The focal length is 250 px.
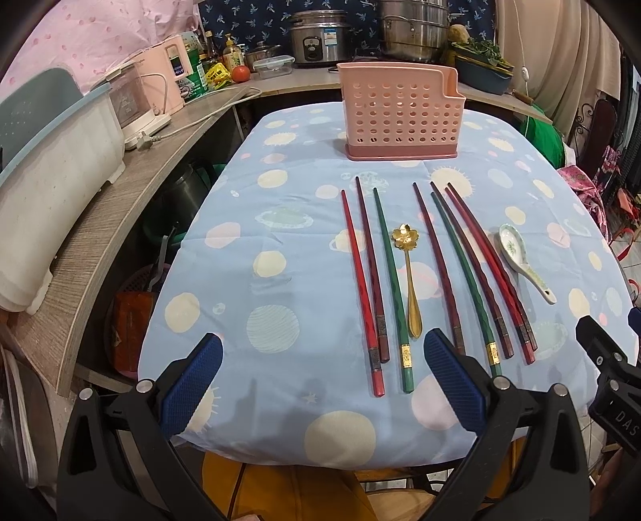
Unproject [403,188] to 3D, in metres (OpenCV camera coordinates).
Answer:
(0.107, -0.094, 0.301)

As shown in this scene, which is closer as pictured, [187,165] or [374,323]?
[374,323]

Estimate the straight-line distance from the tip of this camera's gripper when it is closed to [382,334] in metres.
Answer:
0.083

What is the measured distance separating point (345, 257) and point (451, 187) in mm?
185

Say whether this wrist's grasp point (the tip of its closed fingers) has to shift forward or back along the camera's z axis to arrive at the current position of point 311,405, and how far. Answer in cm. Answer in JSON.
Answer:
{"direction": "forward", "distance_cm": 3.5}

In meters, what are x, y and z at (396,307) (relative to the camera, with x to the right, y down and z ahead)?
(0.065, 0.041, 0.204)

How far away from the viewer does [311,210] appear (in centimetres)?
29.2

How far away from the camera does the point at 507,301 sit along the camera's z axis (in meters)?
0.188

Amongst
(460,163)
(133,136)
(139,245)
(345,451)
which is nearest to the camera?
(345,451)

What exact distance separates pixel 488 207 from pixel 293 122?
0.423 m

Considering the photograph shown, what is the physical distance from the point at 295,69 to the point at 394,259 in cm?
96.4

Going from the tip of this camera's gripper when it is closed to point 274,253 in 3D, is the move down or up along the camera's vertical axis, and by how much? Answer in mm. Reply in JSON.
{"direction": "up", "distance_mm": 42}

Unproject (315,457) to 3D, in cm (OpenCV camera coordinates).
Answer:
(-0.4, 14.6, 14.0)

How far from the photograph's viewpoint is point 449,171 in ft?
1.028

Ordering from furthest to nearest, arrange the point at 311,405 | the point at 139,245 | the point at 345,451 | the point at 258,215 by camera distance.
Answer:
1. the point at 139,245
2. the point at 258,215
3. the point at 311,405
4. the point at 345,451

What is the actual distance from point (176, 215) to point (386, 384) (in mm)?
589

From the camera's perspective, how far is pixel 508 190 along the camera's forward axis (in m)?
0.280

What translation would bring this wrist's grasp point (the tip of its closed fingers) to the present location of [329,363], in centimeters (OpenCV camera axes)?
(0.7, 4.8, 5.5)

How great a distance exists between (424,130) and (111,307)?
59.0 centimetres

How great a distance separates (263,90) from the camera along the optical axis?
0.587 metres

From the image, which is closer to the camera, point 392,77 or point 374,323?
point 374,323

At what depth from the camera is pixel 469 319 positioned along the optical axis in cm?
18.8

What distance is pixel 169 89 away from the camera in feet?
1.572

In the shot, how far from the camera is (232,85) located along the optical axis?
0.729 m

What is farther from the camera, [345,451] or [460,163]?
[460,163]

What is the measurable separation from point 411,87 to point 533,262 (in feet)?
0.880

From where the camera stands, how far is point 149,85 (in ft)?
1.329
